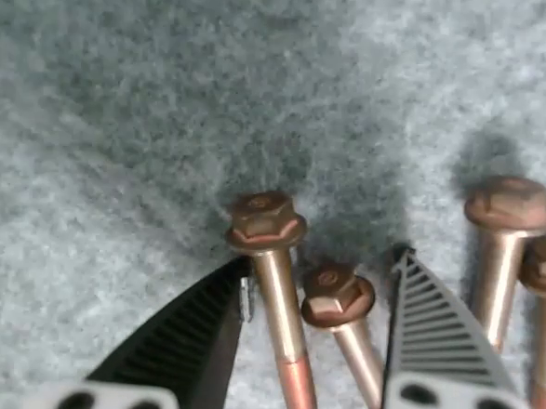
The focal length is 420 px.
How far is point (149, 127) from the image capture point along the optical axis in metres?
0.099

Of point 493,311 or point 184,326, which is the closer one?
point 184,326

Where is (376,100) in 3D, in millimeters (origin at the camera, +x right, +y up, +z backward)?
(25, 25, -101)

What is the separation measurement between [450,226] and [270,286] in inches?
2.00

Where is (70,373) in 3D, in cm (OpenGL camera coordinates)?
(-6.0, -5.0, -12.3)

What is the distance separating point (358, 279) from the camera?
113mm

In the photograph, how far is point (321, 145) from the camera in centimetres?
10.3

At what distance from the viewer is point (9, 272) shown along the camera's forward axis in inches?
4.43

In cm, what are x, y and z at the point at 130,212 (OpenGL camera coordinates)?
(-3.7, -0.2, -10.9)

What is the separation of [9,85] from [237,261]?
0.070 meters

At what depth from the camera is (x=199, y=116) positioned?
99 mm

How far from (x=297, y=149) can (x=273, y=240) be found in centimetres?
2.3

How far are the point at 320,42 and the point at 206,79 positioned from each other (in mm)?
27

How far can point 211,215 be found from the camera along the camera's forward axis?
11.0 cm

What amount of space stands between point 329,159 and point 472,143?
0.035 m

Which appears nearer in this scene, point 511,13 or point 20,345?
point 511,13

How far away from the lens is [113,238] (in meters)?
0.108

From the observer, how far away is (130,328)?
0.120 metres

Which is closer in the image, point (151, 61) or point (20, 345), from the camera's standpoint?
point (151, 61)

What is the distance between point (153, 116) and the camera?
0.324 ft

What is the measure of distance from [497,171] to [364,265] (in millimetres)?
42
